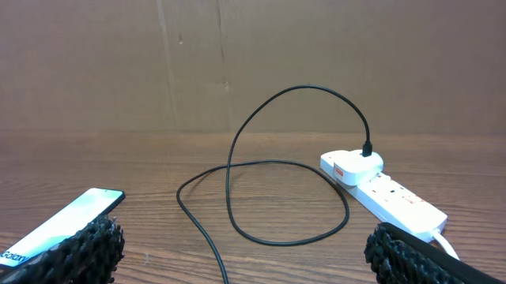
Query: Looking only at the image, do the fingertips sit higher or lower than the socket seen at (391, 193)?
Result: lower
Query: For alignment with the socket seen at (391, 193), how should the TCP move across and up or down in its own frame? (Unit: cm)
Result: right 19.4 / down 14.3
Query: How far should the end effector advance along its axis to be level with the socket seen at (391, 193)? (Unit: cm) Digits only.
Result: 22.1
